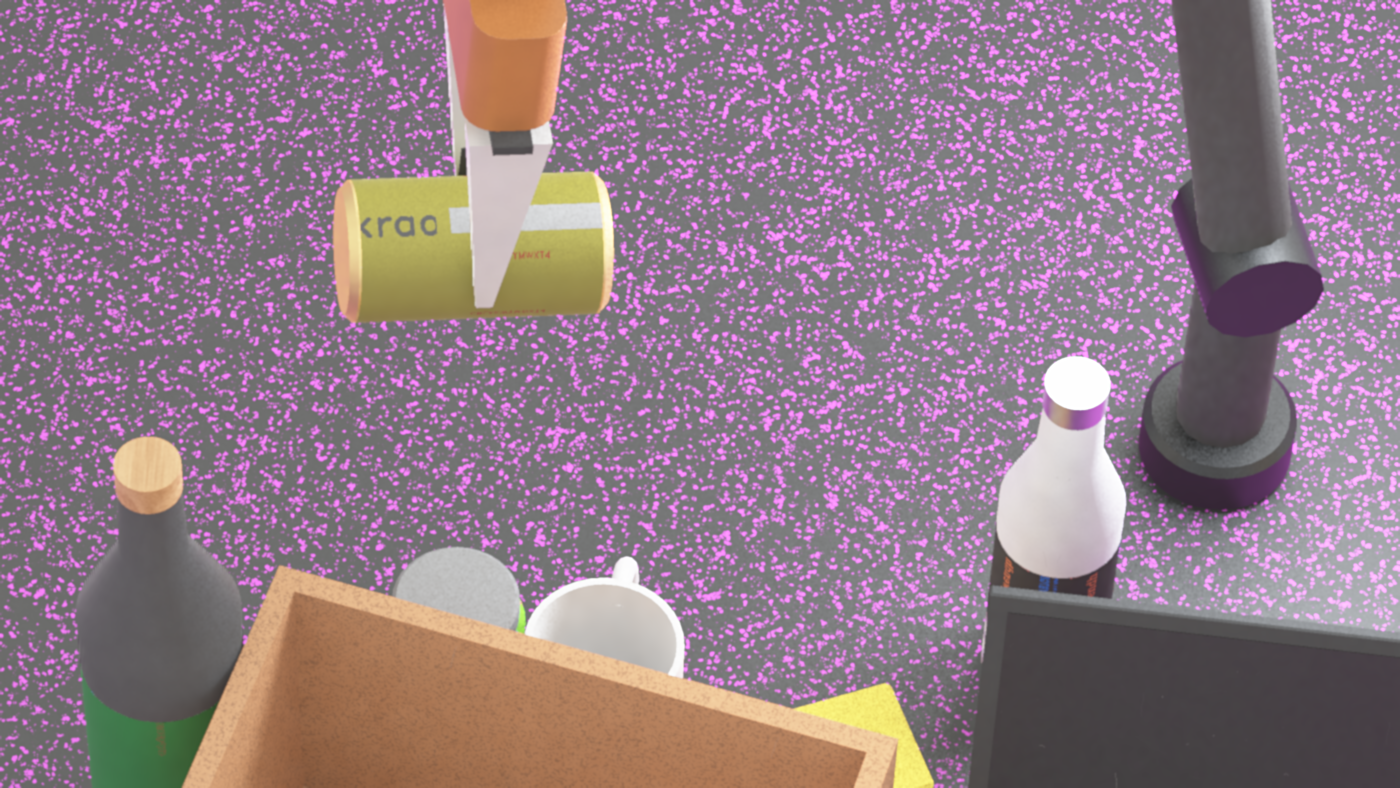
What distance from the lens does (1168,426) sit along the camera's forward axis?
3100 mm

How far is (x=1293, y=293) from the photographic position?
2981mm

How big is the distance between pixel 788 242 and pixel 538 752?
406mm

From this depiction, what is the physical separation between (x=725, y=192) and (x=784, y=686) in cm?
30.9

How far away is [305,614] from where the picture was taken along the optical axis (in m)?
2.877

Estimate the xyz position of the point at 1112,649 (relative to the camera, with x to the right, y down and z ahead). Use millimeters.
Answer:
(189, 117, 2842)

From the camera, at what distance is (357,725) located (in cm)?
293.9

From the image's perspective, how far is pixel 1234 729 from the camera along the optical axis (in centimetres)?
285.8

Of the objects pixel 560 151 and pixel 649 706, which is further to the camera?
pixel 560 151

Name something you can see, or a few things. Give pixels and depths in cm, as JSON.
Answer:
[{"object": "can", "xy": [430, 250], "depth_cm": 282.3}]

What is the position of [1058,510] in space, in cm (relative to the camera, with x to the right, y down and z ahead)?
(16.9, 5.5, 291.6)

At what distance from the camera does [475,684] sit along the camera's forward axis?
2878 millimetres

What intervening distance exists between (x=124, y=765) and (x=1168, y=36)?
0.756 meters

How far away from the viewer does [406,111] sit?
3251mm

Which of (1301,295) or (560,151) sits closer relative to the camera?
(1301,295)

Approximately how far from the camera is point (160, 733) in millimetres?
2850

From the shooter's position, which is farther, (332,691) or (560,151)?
(560,151)

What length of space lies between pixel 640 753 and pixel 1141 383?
41.4cm
